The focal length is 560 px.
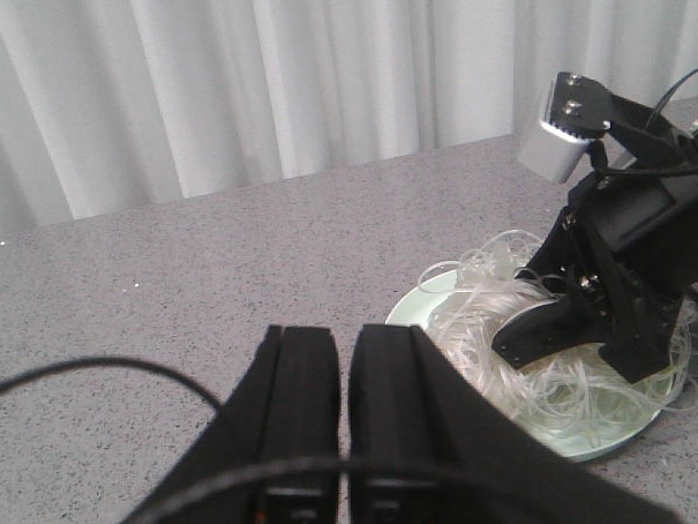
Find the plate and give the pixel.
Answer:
(421, 307)

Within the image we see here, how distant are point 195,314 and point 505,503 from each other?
459 millimetres

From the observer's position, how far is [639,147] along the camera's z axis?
0.824ft

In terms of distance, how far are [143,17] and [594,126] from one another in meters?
0.52

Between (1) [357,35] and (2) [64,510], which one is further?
(1) [357,35]

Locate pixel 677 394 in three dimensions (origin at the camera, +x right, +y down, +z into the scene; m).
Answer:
(0.199, 0.080, 0.351)

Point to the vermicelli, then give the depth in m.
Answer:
(485, 323), 0.335 m

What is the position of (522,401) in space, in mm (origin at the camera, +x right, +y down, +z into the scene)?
(96, 77, 319)

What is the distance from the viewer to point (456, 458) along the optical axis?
0.240 feet

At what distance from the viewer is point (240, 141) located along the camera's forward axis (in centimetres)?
71.4

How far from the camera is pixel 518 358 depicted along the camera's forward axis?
1.033 feet

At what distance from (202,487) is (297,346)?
3.8 centimetres

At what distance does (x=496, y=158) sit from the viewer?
67.7 centimetres

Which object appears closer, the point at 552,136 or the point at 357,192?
the point at 552,136

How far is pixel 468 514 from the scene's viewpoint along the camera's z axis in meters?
0.07

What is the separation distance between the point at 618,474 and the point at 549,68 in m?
0.55

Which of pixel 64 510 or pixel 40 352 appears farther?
pixel 40 352

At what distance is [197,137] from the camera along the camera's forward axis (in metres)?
0.67

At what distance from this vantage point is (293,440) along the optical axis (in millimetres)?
79
